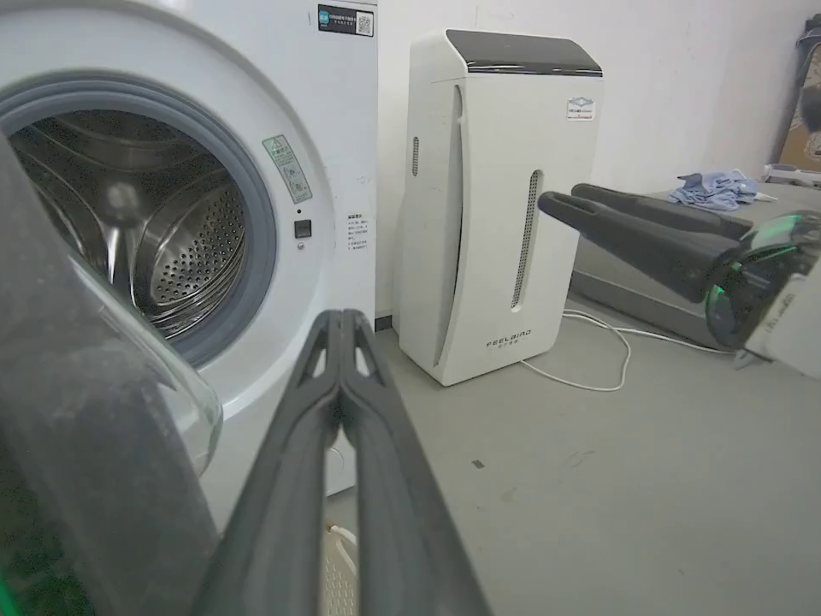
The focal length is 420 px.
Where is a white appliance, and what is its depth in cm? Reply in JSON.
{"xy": [503, 114], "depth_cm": 75.3}
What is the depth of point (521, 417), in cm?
90.6
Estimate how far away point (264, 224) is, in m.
0.489
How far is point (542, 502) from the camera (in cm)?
70.8
